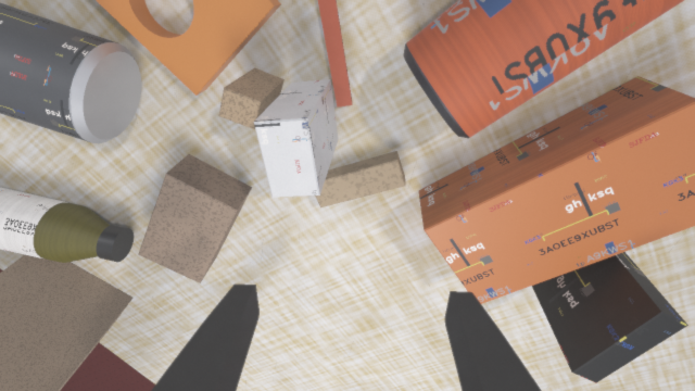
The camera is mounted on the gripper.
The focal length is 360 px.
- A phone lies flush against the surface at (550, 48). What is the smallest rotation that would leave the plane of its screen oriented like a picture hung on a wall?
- 81 deg
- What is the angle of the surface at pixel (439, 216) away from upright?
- 1 deg
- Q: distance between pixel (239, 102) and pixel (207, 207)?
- 3.9 inches
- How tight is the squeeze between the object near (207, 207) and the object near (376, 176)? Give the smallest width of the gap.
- 2.1 inches
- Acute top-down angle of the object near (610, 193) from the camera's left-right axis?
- 35 deg
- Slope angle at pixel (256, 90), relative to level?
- 90 deg
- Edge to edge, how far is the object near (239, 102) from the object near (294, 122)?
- 0.2 inches
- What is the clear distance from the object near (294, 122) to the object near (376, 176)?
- 0.8 inches
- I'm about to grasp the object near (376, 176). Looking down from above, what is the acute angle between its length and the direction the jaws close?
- 21 deg
